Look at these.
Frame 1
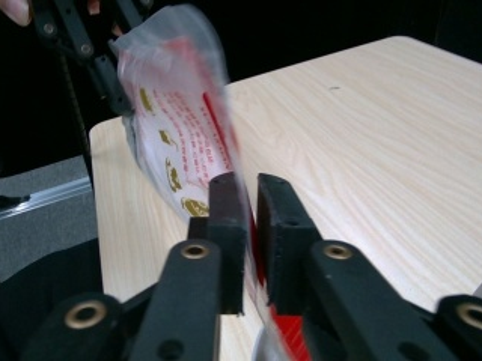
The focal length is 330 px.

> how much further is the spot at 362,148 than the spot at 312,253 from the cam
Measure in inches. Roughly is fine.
about 13 in
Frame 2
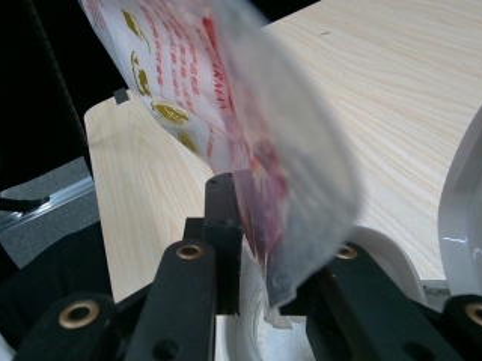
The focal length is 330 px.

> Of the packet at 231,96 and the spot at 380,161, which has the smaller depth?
the packet at 231,96
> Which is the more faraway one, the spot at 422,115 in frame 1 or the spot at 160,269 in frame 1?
the spot at 422,115 in frame 1
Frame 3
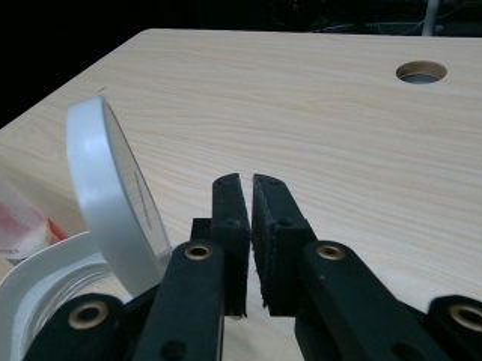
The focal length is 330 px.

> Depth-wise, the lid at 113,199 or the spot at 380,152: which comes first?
the lid at 113,199
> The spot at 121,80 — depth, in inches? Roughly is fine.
about 21 in
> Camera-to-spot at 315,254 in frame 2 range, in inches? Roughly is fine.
about 3 in
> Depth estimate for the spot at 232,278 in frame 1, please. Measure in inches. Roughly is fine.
about 3 in
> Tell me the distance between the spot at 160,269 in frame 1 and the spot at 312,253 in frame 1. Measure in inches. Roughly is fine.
about 10 in
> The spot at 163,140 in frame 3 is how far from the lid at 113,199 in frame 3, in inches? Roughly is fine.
about 12 in
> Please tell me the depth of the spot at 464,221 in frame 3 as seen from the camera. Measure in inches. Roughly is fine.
about 10 in
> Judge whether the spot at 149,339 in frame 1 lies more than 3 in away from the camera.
no
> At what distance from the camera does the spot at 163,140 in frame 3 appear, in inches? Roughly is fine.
about 15 in
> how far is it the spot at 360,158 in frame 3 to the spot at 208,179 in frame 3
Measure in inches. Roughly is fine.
about 6 in
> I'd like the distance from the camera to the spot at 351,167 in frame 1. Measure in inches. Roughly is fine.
about 15 in
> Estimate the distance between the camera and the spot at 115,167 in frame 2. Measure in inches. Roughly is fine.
about 15 in
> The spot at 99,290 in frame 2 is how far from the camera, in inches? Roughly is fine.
about 14 in
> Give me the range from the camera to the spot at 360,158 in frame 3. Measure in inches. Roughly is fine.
about 12 in
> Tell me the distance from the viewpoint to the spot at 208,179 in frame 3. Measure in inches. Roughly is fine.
about 13 in
